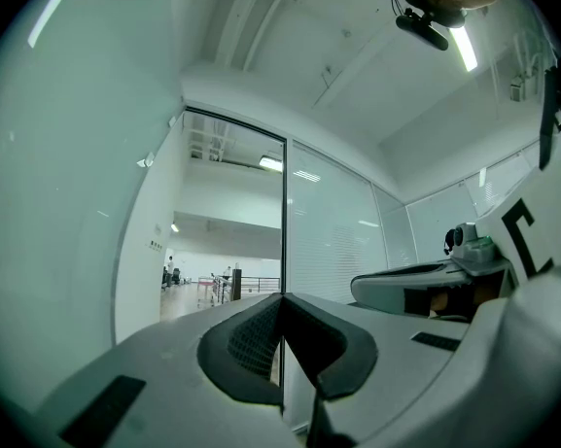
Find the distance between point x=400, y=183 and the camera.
2.461 m, roughly.

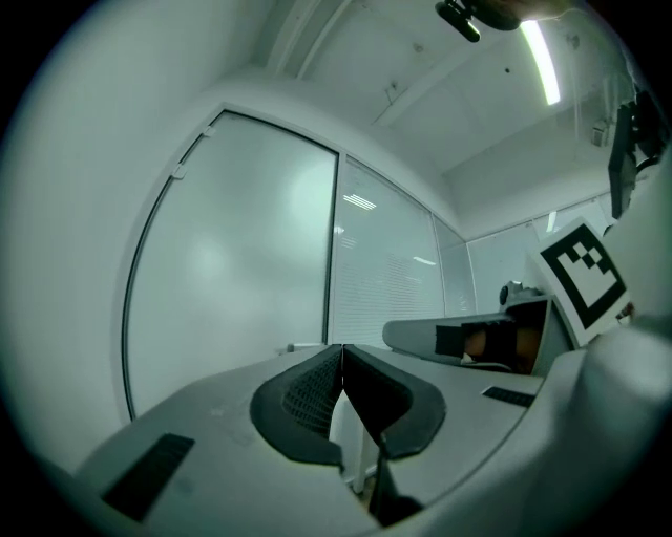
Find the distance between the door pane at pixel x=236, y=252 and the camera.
0.620 m, roughly.

